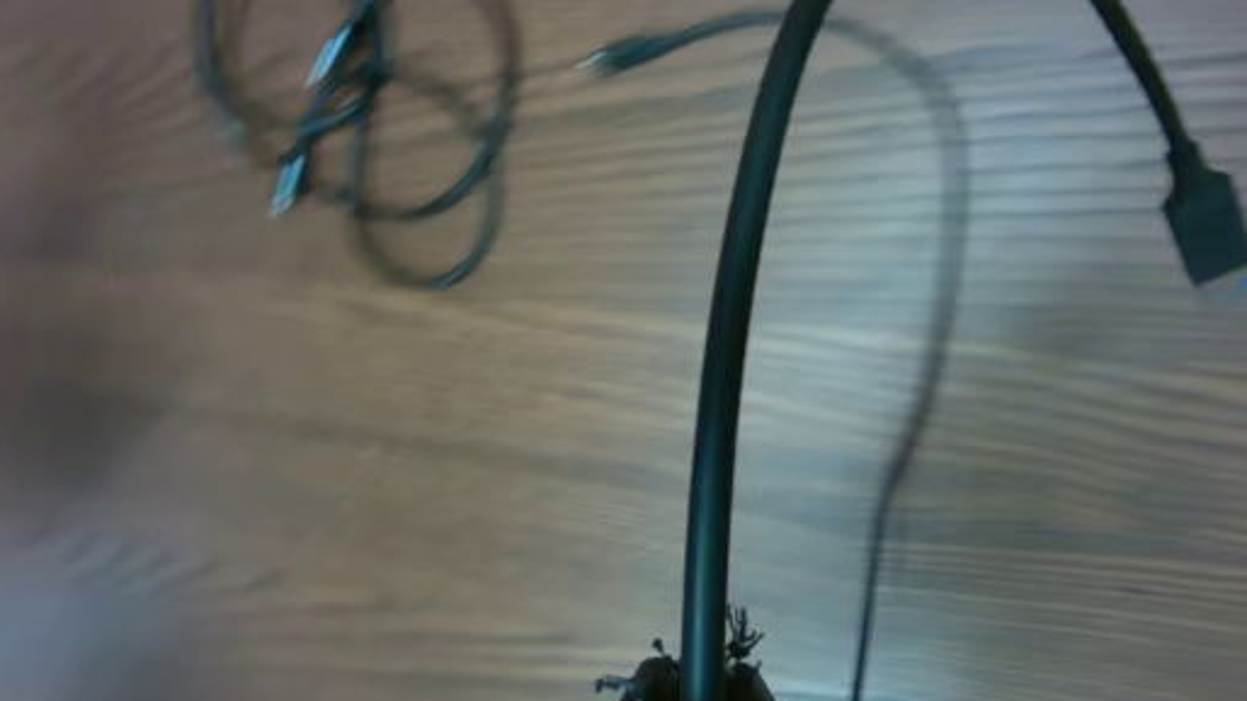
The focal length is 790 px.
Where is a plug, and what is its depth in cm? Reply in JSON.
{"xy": [1204, 214], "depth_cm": 29.9}
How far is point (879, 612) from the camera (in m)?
0.352
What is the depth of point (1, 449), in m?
0.491
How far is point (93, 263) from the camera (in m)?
0.451
